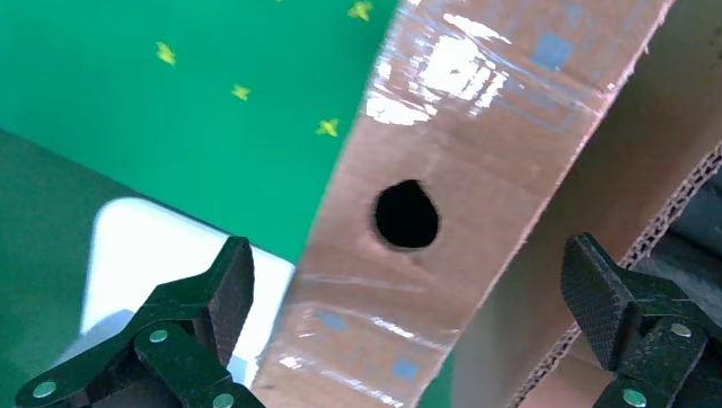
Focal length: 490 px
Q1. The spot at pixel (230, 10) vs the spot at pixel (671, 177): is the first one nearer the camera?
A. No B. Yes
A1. A

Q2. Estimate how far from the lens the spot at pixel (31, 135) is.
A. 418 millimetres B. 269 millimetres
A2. A

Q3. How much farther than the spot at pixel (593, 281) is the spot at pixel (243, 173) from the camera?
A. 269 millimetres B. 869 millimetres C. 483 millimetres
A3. A

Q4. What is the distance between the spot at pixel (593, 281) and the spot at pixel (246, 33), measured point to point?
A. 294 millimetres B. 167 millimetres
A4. A

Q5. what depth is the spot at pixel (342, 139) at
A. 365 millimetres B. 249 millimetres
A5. A

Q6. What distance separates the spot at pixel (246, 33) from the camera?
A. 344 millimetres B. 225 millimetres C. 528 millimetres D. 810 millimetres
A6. A

